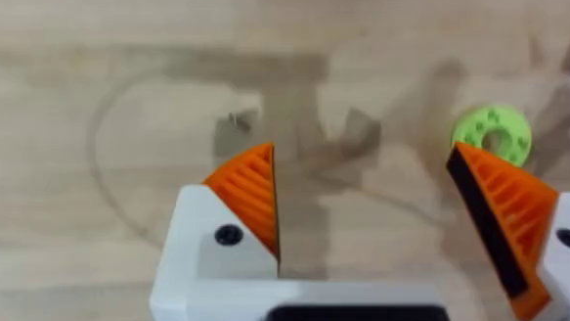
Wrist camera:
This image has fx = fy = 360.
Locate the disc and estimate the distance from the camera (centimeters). (494, 135), 41.8 cm
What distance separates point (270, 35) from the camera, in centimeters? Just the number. 38.7
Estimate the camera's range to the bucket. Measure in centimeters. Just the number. not found
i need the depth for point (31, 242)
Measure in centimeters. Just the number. 37.3
